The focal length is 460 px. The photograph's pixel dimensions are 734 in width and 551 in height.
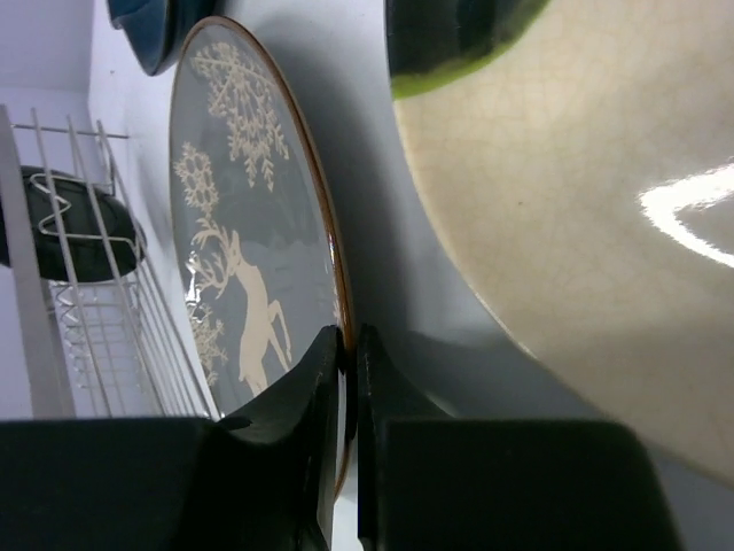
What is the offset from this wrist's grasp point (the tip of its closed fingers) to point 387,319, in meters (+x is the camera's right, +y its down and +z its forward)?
(0.011, -0.006, 0.001)

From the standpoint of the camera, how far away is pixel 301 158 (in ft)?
0.527

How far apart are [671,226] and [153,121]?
39.6 cm

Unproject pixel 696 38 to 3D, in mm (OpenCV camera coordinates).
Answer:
(50, -37, 68)

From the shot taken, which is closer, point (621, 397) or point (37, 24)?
point (621, 397)

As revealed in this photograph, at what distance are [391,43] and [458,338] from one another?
0.251ft

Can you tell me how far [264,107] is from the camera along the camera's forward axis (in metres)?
0.175

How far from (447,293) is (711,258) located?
6.4 centimetres

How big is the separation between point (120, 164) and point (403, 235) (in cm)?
51.5

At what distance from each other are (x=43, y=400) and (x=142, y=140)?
0.866 ft

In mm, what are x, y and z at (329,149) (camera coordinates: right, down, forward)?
(-14, -46, 161)

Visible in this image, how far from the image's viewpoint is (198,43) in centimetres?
19.3

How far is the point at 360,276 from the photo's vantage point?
0.521ft

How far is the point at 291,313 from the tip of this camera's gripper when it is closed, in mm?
51

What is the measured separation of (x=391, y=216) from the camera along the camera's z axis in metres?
0.139

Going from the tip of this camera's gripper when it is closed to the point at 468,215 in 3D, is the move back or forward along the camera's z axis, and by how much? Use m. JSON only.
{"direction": "back", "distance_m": 0.046}

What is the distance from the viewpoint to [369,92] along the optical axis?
5.40 inches

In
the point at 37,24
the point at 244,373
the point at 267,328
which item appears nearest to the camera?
the point at 267,328

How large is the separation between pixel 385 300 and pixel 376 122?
0.056 m

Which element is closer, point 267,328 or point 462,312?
point 462,312

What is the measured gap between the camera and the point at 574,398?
3.87 inches

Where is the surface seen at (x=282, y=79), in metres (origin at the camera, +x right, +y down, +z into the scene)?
(-0.028, -0.065, 0.148)

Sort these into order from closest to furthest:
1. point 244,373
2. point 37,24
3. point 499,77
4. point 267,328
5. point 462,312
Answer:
point 499,77 → point 462,312 → point 267,328 → point 244,373 → point 37,24

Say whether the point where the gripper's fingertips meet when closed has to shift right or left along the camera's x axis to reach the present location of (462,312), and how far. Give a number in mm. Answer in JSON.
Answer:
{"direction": "right", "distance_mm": 30}

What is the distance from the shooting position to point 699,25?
68 millimetres

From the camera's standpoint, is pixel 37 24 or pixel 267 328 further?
pixel 37 24

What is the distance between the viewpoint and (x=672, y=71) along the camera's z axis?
2.81 inches
